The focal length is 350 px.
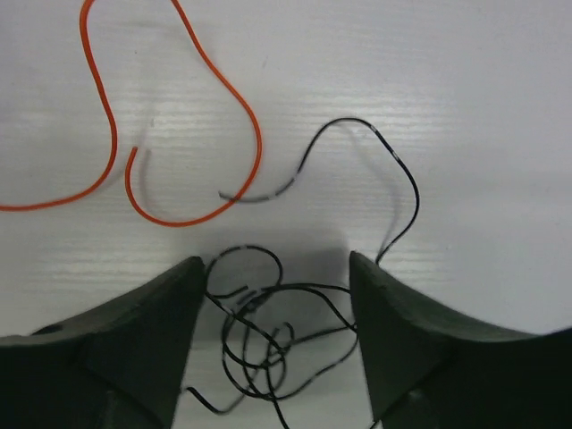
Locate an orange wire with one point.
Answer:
(252, 115)

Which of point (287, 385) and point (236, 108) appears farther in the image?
point (287, 385)

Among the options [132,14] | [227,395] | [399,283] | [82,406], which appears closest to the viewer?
[82,406]

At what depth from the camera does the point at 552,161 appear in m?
0.16

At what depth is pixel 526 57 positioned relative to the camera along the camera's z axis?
15.4 cm

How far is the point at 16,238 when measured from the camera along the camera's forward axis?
14.7 centimetres

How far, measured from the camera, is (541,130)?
16.0 cm

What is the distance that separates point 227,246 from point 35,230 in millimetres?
80

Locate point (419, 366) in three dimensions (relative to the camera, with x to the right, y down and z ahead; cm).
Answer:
(2.6, 3.0, 7.0)

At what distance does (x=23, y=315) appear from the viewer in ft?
0.50

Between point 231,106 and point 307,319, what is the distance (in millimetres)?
101

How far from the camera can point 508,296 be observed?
0.567ft

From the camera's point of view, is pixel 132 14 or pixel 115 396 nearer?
pixel 115 396

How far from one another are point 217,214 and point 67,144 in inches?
2.62

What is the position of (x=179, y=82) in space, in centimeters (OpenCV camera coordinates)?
(-4.4, -5.4, 14.3)

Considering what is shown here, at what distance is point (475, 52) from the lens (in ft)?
0.50

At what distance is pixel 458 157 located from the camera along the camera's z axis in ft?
0.52
